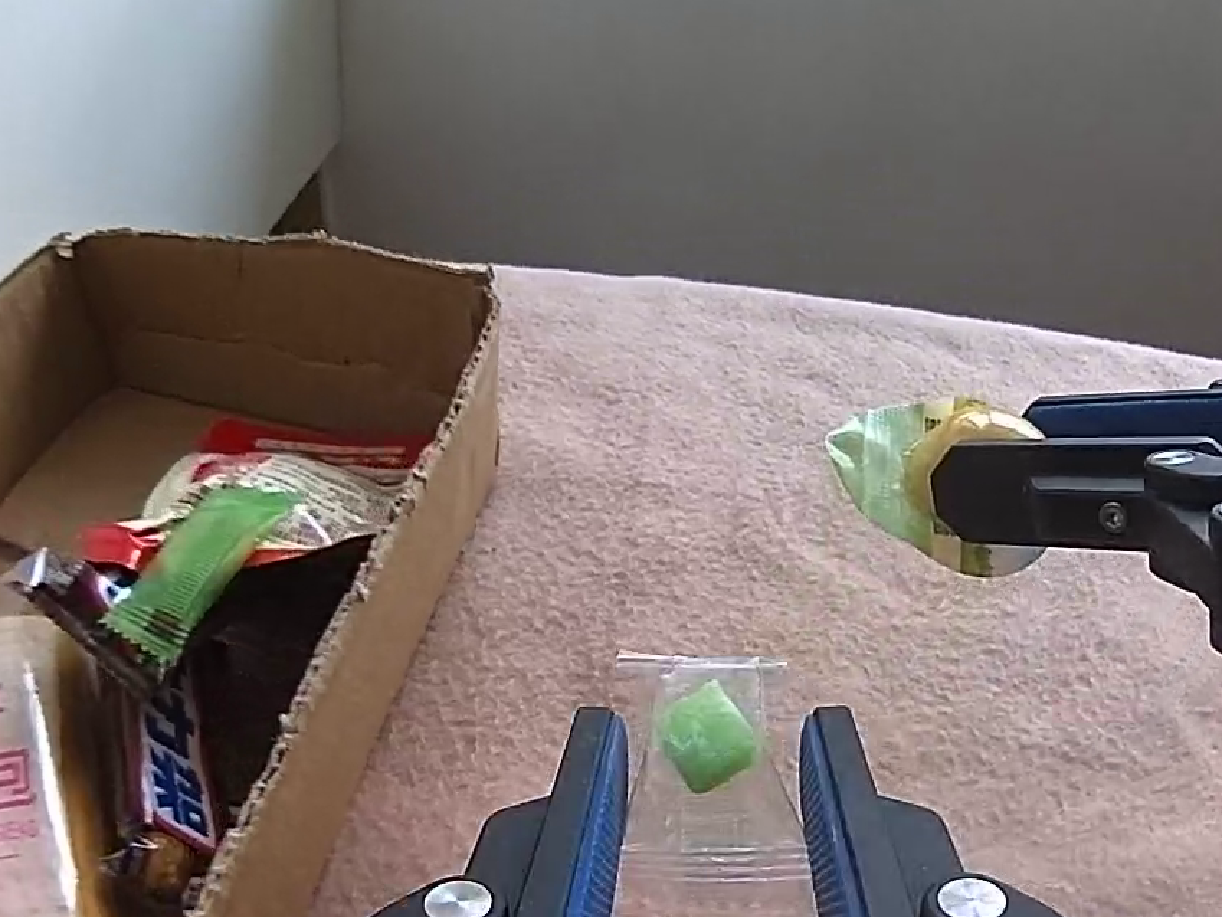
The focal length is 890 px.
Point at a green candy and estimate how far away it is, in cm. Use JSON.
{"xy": [710, 737], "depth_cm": 11.8}
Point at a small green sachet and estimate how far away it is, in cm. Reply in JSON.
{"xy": [199, 579], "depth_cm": 15.0}
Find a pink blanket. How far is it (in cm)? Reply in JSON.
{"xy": [760, 442], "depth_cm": 28.9}
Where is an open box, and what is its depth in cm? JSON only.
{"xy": [386, 543], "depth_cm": 15.7}
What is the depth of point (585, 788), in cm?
9.8
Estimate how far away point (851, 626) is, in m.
0.240
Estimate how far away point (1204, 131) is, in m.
0.715
